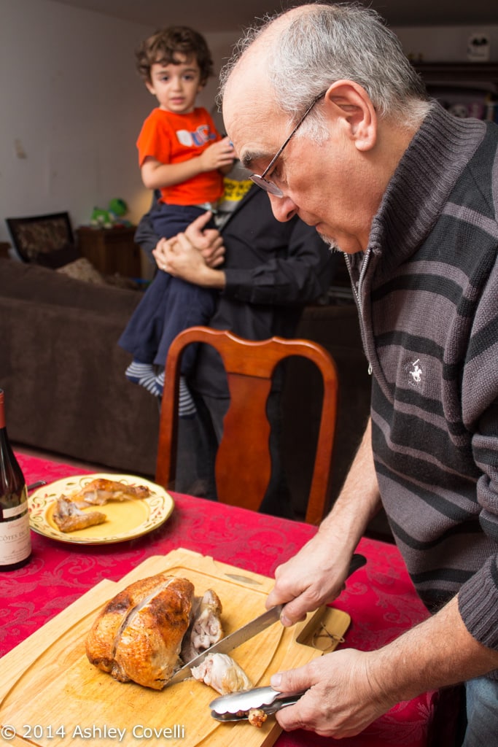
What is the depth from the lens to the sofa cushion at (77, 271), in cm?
578.7
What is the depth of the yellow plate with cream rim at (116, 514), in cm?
135.0
